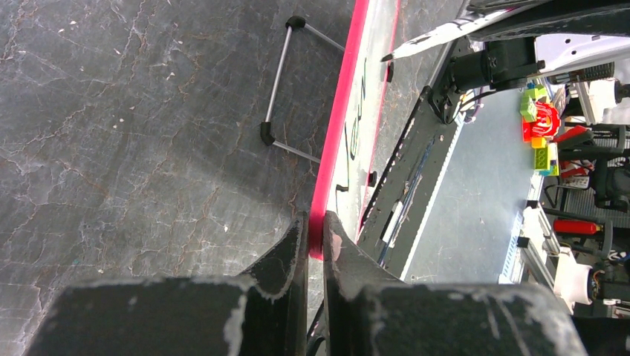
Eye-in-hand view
the surface at (260, 160) depth: 34.3 cm
estimated 3D distance, the surface at (341, 99) to the surface at (589, 182): 460.5 cm
sensor-to-surface at (589, 182) distance: 359.9 cm
depth reading for the surface at (512, 44): 48.9 cm
distance camera to the surface at (484, 132): 69.2 cm
the surface at (260, 160)–the surface at (512, 44) distance: 43.1 cm
the surface at (361, 38) depth (from camera): 15.2 cm
the surface at (484, 132) to the surface at (361, 38) straight line: 63.8 cm
